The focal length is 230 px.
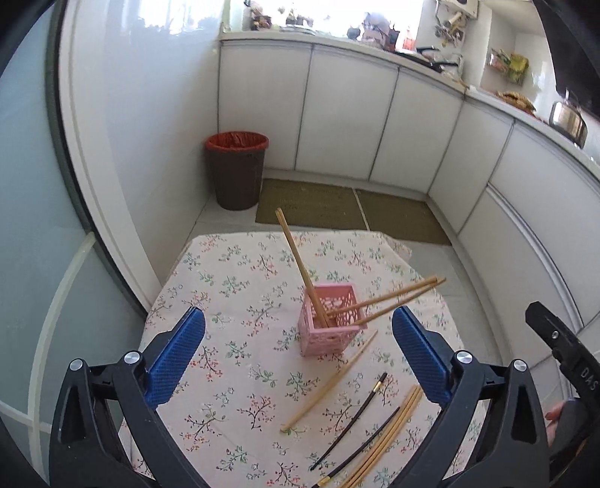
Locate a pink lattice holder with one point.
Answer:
[330, 323]

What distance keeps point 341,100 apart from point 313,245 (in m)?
0.772

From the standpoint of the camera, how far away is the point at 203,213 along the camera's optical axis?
95.3 cm

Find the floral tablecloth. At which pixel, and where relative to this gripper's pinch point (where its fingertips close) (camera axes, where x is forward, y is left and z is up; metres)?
(233, 293), offset (0.271, 0.121, -0.052)

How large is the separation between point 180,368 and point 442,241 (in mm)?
1250

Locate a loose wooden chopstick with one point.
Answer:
(326, 389)

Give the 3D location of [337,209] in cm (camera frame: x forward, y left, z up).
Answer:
(108.9, -17.9, 17.4)

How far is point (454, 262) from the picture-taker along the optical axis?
93.8cm

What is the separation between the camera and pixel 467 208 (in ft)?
2.862

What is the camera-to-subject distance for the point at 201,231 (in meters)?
0.876

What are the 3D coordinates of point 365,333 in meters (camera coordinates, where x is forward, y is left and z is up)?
(0.376, -0.114, -0.154)

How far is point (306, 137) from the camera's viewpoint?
3.347 ft

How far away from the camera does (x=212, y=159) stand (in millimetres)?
818

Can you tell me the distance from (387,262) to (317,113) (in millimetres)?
779

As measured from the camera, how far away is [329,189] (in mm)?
1208

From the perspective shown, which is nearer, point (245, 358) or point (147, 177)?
point (245, 358)

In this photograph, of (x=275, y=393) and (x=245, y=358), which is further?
(x=245, y=358)

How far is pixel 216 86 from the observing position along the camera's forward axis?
805mm

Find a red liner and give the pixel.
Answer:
[238, 141]

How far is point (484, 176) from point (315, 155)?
0.825 m

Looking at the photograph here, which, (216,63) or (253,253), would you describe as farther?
(216,63)
